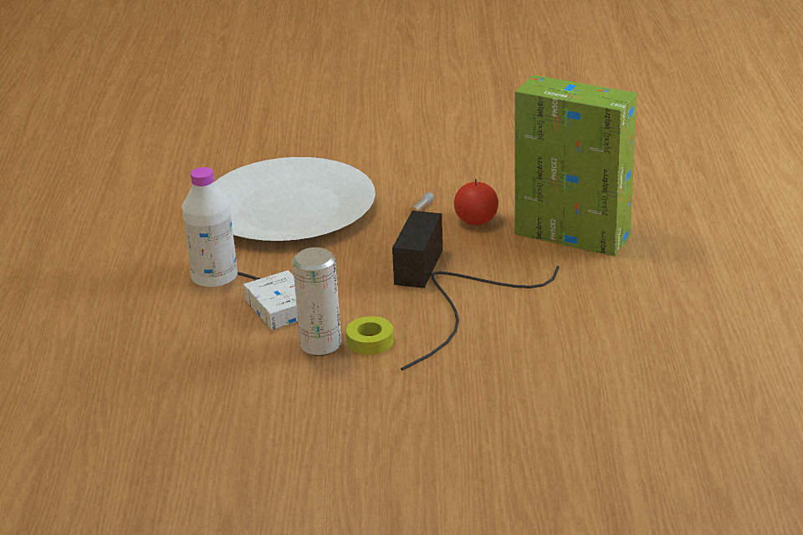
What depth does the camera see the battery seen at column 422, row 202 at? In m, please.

2.21

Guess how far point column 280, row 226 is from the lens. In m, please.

2.18

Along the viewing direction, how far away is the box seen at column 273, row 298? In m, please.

1.97

